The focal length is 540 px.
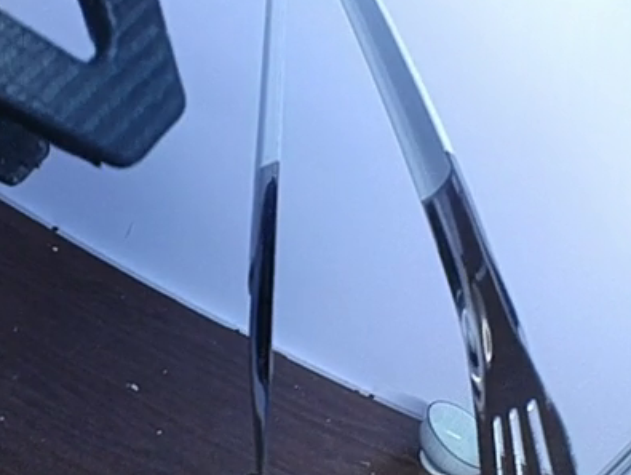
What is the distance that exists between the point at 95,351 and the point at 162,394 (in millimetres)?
79

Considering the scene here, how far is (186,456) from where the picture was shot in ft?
1.481

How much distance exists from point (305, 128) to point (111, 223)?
270 millimetres

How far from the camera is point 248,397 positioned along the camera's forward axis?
57.1 centimetres

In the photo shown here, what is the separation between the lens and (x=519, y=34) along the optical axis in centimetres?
56.4

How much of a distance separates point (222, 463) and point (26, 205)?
0.417 m

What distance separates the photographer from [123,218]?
643mm

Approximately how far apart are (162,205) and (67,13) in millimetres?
261

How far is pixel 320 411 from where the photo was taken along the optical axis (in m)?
0.620

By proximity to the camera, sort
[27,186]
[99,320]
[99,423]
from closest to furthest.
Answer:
[99,423]
[99,320]
[27,186]

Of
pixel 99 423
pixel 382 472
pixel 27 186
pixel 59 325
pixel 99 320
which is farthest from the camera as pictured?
pixel 27 186

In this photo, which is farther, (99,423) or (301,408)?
(301,408)

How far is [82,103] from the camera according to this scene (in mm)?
62

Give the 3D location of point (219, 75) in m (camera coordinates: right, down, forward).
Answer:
(-0.106, -0.181, 0.583)

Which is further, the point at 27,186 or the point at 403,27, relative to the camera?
the point at 27,186

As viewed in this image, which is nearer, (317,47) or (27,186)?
(317,47)

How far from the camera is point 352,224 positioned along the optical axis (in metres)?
0.646

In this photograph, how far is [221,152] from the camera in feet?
2.018

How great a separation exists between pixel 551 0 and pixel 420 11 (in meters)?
0.161

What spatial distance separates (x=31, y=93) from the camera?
57 millimetres

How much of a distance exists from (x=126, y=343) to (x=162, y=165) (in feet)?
0.704

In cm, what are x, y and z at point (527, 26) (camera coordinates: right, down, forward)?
(24.9, -23.6, 56.1)

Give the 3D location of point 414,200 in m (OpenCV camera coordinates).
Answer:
(0.117, -0.043, 0.636)
